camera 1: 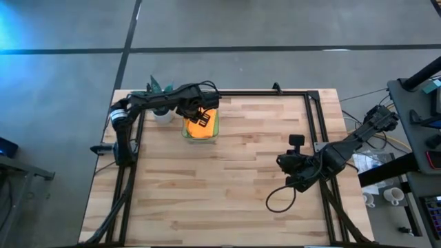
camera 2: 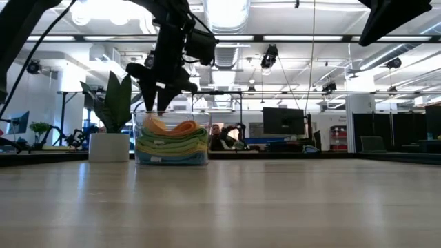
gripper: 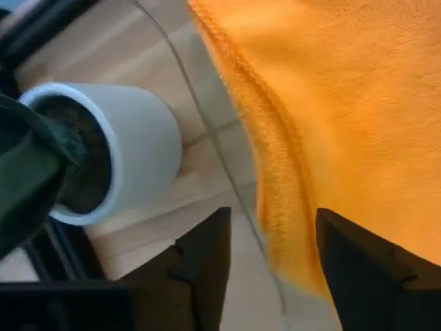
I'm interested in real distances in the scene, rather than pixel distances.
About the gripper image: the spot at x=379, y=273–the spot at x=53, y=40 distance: 32 cm
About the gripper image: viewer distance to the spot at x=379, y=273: 6 cm
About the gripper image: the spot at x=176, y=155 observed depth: 25 cm
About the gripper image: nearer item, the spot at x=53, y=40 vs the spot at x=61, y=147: the spot at x=61, y=147
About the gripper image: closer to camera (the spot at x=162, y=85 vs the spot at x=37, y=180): the spot at x=37, y=180
